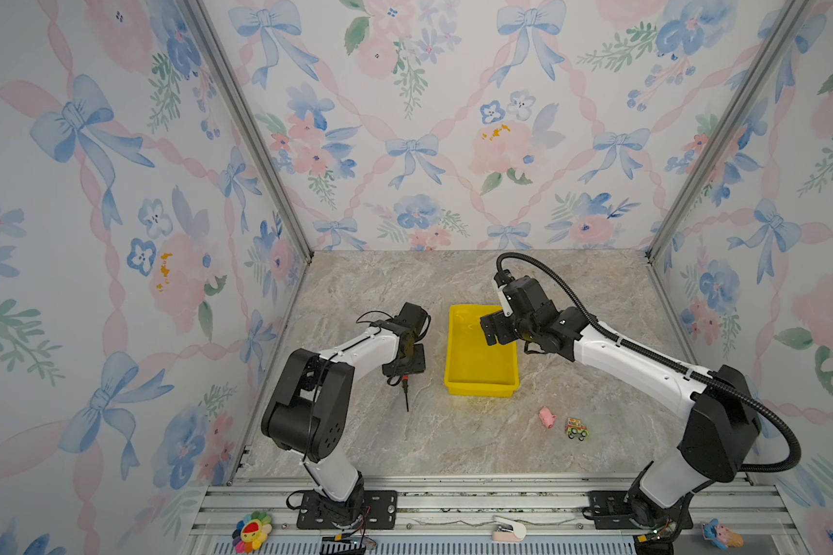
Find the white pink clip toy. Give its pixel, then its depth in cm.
(505, 531), 71.5 cm
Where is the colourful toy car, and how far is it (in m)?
(573, 428), 0.840 m
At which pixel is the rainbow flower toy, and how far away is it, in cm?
(253, 530), 72.4 cm
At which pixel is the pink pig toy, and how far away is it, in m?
(545, 415), 0.860 m
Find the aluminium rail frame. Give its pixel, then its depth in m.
(439, 518), 0.754 m
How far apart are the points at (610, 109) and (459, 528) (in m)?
1.021
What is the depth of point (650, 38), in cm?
78.0
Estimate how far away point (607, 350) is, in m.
0.539
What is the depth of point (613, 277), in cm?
116.2
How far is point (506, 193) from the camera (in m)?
1.087
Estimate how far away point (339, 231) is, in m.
1.199
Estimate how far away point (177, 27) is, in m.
0.700
